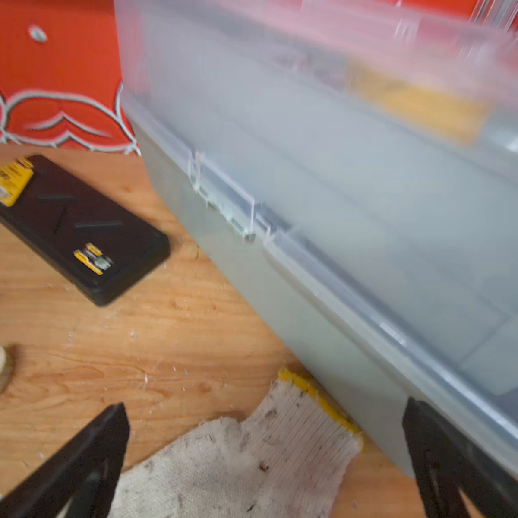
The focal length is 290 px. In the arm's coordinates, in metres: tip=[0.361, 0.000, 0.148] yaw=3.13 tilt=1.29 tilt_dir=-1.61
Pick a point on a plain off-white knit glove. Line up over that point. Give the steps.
Plain off-white knit glove: pixel (241, 462)
Spot straight below the gripper: (245, 499)
Offset right in the image ≈ -0.004 m
Offset up in the image ≈ 0.018 m
Image right, in the arm's axes = (cos(yaw), sin(yaw)) = (cos(3.13), sin(3.13)) = (-1.000, 0.012)
Image up, in the arm's axes = (-sin(yaw), cos(yaw)) = (-0.012, -1.000)
Move = offset right × image right + offset up × image up = -0.004 × (-1.000, 0.012) + 0.018 × (-0.012, -1.000) = (0.004, -0.018) m
Goal = tip + move = (0.361, 0.000) + (0.004, -0.018) = (0.365, -0.018) m
Distance to move = √(0.004² + (-0.018)²) = 0.018 m
Lined up before moving (within 0.02 m)? 0.018 < 0.02, so yes
